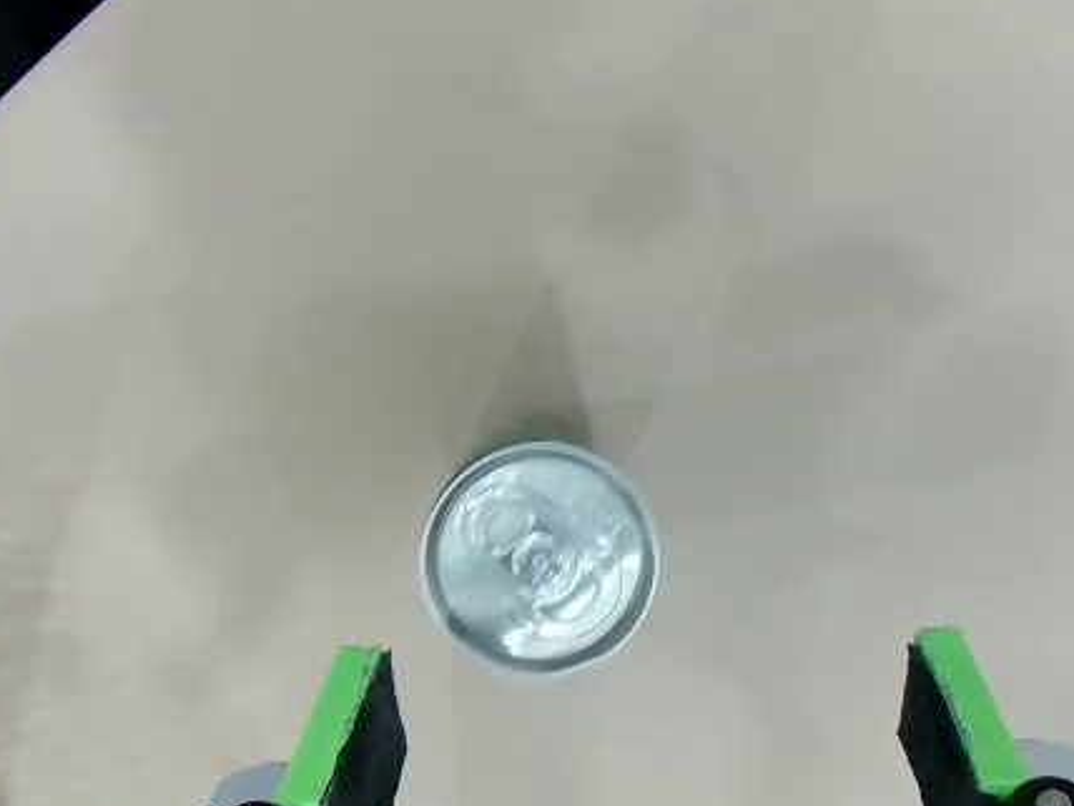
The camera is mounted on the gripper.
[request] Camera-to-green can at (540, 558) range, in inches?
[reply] 7.6 inches
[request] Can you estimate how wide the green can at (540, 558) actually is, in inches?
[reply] 2.0 inches
